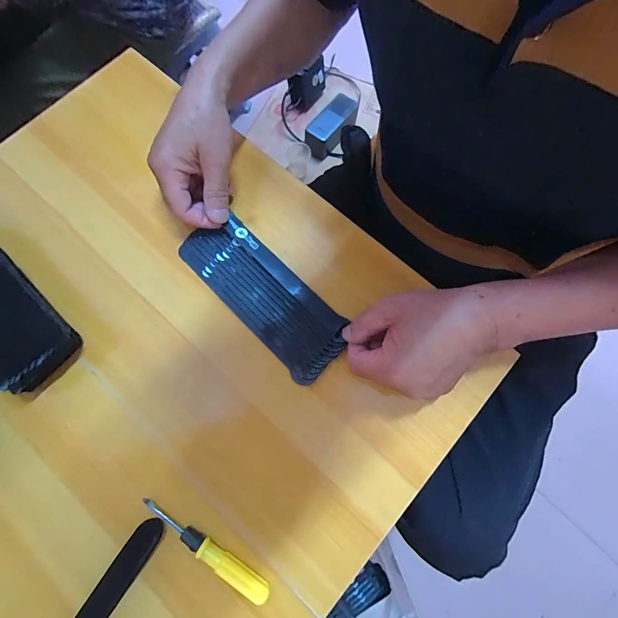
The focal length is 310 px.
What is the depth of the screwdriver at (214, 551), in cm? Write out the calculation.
Edges: (142, 499), (268, 598)
Real span across the line of sight ≈ 13.5 cm
Span in pixels = √((268 − 142)² + (598 − 499)²) = 160 px
Distance = focal length × real span ÷ span in pixels = 310 × 13.5 ÷ 160 = 26.2 cm
